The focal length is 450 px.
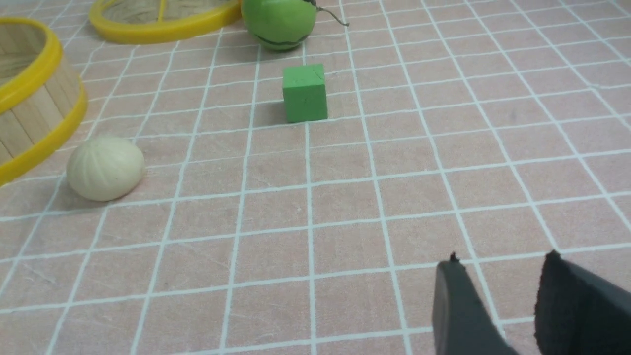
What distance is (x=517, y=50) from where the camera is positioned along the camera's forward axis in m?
0.430

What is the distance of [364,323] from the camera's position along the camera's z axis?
9.47 inches

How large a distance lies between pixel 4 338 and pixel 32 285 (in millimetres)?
36

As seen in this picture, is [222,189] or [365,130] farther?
[365,130]

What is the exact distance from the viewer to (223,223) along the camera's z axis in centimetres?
30.4

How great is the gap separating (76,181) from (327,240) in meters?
0.183

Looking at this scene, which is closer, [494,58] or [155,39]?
[494,58]

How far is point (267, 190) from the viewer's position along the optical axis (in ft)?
1.063

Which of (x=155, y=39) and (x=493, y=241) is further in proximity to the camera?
(x=155, y=39)

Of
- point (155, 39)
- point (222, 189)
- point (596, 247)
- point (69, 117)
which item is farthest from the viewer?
point (155, 39)

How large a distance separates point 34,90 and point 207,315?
24.7 centimetres

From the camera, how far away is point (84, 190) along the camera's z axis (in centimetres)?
31.7

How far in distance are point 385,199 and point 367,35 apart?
0.822 ft

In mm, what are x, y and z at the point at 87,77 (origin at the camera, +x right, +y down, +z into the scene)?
(-254, -116, 481)

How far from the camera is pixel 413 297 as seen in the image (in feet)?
0.816

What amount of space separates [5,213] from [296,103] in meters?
0.235

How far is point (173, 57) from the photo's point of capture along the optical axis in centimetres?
49.5

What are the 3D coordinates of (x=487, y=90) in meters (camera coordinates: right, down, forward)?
(0.140, -0.082, 0.386)

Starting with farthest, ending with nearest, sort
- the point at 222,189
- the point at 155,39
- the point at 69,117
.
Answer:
the point at 155,39 > the point at 69,117 > the point at 222,189

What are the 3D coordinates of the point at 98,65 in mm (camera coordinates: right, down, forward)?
(-250, -134, 498)

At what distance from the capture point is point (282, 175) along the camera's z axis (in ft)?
1.097

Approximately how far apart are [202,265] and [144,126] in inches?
7.09

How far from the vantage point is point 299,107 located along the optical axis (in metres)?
0.374
